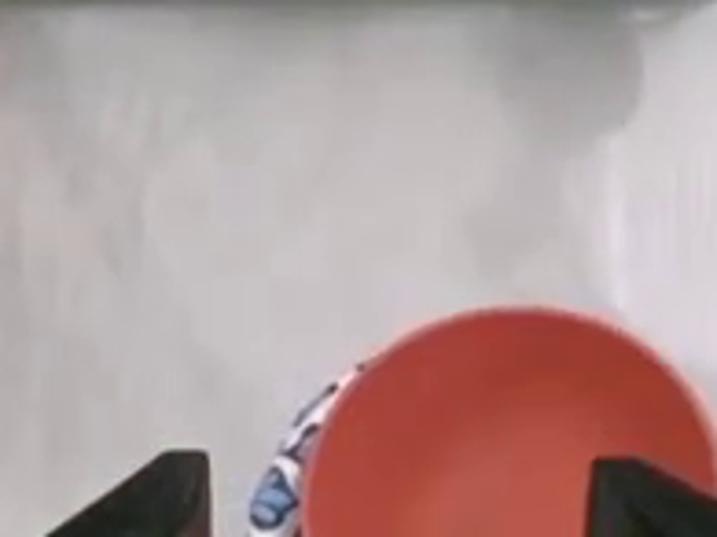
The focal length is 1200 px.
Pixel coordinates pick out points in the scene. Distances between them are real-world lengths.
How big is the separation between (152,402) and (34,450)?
2.44 inches

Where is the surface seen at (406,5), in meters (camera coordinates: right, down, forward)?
(0.027, -0.154, 0.709)

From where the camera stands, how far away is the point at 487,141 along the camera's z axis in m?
0.644

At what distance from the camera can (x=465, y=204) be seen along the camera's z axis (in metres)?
0.622

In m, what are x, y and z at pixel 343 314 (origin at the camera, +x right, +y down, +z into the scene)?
(-0.008, 0.023, 0.595)

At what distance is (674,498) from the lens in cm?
9.4

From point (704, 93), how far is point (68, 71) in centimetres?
36.3

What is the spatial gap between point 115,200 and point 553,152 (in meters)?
0.237

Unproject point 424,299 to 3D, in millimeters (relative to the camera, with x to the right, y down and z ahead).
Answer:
(32, 16, 594)

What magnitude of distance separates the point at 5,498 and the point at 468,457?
0.229m

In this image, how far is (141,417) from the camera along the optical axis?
0.576 meters

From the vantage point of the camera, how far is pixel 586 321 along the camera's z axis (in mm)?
457

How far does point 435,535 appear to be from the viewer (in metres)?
0.478

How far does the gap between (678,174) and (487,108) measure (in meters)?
0.108

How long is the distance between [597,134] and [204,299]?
223 millimetres

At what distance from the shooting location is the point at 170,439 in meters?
0.568

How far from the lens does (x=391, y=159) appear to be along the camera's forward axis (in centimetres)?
64.4

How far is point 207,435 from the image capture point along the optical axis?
56.8cm
